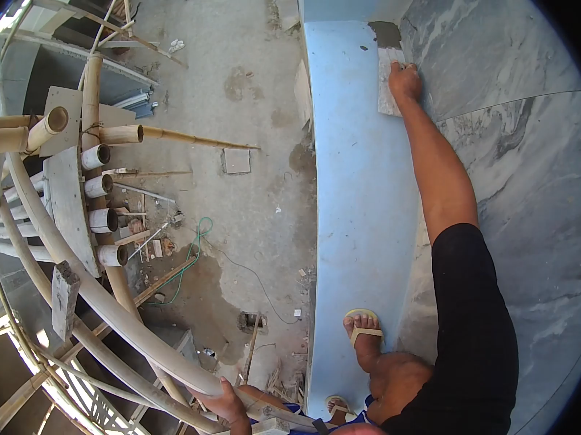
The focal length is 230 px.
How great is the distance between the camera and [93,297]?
317 millimetres

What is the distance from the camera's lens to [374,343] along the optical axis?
568mm

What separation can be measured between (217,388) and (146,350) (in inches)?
7.42

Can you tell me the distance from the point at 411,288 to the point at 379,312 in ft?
0.417

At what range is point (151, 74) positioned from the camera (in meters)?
3.140

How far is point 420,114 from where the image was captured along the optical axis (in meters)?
0.319

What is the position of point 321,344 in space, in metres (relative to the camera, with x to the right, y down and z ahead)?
(0.109, 0.411, 0.643)

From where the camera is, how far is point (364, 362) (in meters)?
0.530

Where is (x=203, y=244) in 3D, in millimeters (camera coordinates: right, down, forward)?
(-1685, 523, 4101)

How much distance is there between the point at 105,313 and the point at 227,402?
0.341 metres

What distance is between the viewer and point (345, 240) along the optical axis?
56.5 cm

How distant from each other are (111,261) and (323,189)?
62.9 centimetres

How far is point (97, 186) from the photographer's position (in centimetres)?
44.5

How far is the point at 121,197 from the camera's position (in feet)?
11.853

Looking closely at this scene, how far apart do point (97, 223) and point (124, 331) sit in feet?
1.088

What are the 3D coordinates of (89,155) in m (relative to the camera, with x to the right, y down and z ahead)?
(-0.549, -0.183, 0.415)

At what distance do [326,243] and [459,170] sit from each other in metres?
0.380

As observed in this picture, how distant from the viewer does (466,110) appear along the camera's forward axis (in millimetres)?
274
